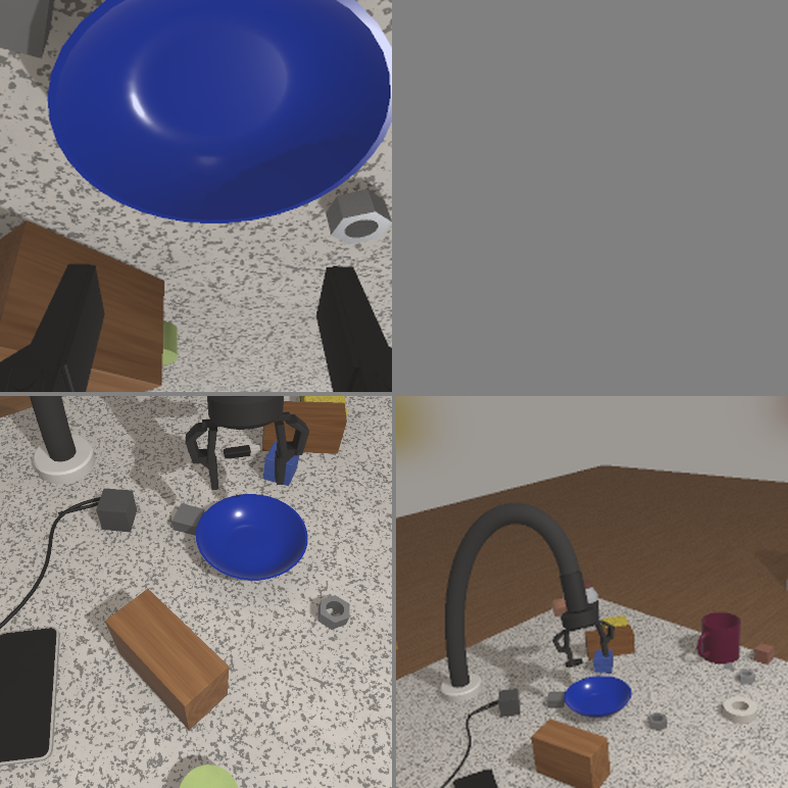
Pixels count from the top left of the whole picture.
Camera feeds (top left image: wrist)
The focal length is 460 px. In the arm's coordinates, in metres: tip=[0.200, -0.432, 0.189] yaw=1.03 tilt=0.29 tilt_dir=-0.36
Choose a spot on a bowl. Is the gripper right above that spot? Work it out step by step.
Bowl: at (222, 92)
Where the gripper would land: (200, 67)
Offset right in the picture ≈ 0.010 m
Offset up in the picture ≈ -0.014 m
Picture right, in the arm's axes = (cos(yaw), sin(yaw)) = (cos(1.03), sin(1.03)) = (0.515, 0.857)
Picture up, in the arm's axes = (-sin(yaw), cos(yaw)) = (-0.857, 0.515)
Move = offset right × picture right + offset up × picture up = 0.010 × (0.515, 0.857) + (-0.014) × (-0.857, 0.515) = (0.017, 0.001) m
Target = tip + move = (0.200, -0.432) + (0.017, 0.001) = (0.217, -0.431) m
Length of the move = √(0.017² + 0.001²) = 0.017 m
Lined up (within 0.02 m)? 0.017 < 0.02, so yes
